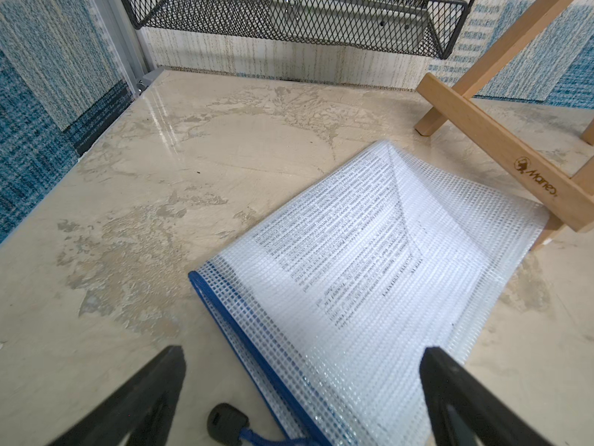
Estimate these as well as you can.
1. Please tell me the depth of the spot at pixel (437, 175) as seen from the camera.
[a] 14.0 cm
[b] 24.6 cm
b
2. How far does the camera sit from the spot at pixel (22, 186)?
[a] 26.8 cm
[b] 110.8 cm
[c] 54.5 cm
a
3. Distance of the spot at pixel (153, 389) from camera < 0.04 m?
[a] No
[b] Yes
a
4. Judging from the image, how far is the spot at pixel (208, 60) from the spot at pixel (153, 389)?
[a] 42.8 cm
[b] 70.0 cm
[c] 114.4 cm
a
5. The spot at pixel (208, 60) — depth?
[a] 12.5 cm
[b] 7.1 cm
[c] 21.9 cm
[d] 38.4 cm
d
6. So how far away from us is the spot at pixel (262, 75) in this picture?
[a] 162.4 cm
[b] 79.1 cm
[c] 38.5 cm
c
